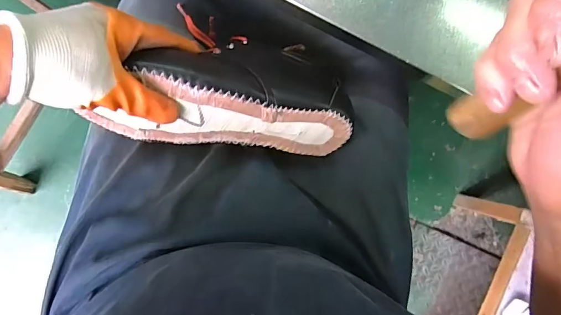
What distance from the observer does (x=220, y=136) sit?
371 mm

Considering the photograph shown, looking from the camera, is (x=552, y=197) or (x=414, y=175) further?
(x=414, y=175)

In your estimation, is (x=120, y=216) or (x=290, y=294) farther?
(x=120, y=216)

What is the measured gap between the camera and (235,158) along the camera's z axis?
0.405 m

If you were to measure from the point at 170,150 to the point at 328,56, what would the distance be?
206 mm

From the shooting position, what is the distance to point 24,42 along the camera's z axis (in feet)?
0.798

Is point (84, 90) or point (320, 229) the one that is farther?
point (320, 229)

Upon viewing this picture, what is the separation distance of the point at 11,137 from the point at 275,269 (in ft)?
2.334

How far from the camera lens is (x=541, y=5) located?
153 millimetres

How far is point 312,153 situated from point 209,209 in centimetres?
11.9

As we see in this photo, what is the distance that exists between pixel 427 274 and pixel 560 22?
1.112 m

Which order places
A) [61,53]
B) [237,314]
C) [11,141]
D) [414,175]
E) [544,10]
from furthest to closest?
1. [414,175]
2. [11,141]
3. [61,53]
4. [237,314]
5. [544,10]

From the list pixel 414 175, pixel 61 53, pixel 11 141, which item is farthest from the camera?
pixel 414 175

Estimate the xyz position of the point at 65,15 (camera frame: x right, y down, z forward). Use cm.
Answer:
(-14.9, -9.8, 26.8)

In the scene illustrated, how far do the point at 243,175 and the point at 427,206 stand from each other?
87.6cm

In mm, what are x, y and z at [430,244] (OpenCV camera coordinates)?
(436, 253, 1128)

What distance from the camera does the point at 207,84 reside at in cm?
32.4

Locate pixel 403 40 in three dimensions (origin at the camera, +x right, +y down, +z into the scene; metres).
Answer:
(0.116, -0.111, 0.368)

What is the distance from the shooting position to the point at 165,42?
0.323m

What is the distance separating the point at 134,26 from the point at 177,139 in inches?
4.28

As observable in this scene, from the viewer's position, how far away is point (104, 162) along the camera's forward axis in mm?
384

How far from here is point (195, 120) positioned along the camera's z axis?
13.72 inches

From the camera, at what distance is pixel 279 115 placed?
357mm
